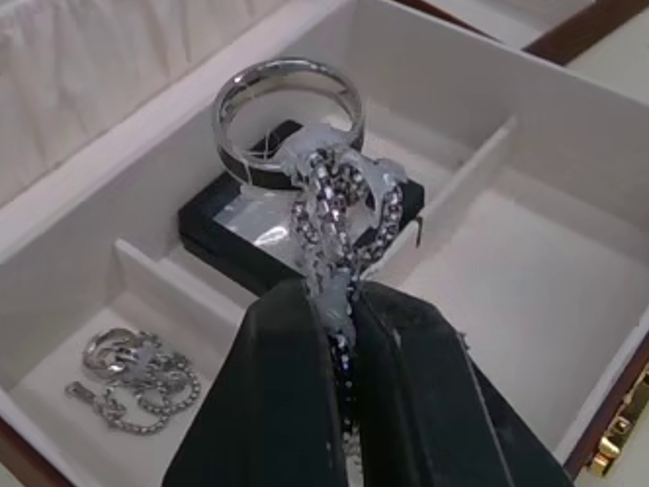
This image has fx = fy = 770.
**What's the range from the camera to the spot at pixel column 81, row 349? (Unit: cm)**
about 26.2 cm

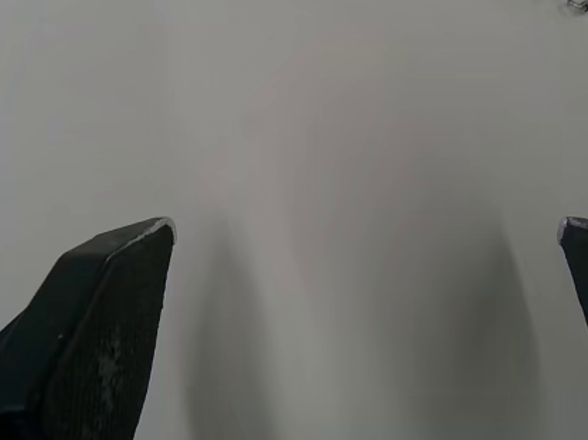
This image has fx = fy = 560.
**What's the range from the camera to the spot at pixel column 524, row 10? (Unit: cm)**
about 13.1 cm

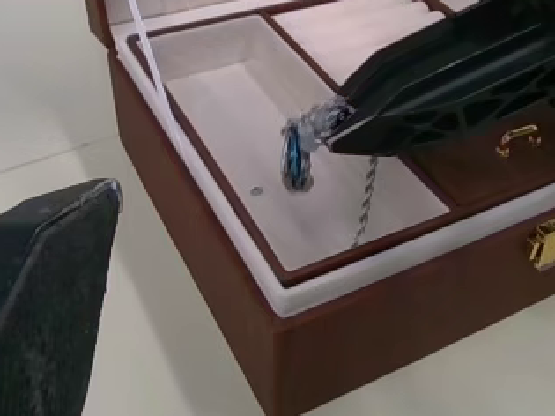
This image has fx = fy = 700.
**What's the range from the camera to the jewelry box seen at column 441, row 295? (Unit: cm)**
about 22.9 cm

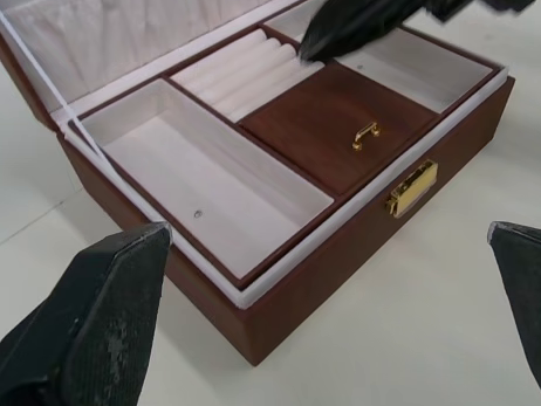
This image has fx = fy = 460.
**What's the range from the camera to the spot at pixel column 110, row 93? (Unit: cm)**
about 29.0 cm

